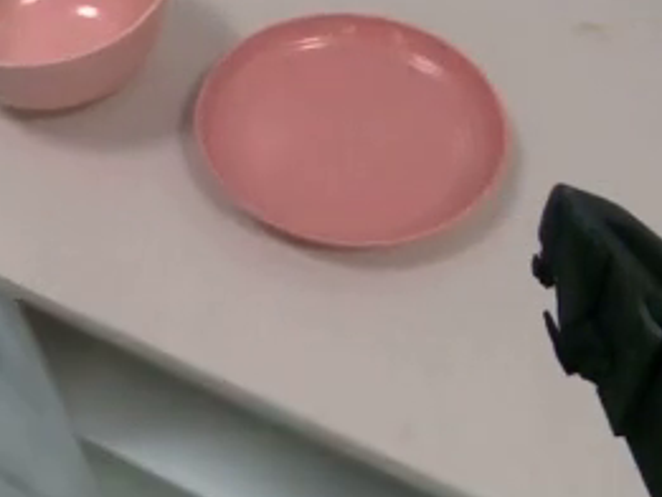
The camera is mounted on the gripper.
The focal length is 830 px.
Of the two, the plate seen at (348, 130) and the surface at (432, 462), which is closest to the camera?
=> the surface at (432, 462)
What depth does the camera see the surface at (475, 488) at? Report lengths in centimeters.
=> 38.2 centimeters
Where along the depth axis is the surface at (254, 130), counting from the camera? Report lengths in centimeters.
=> 48.0 centimeters
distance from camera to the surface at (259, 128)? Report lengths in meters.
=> 0.482 meters
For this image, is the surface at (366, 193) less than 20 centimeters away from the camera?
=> no
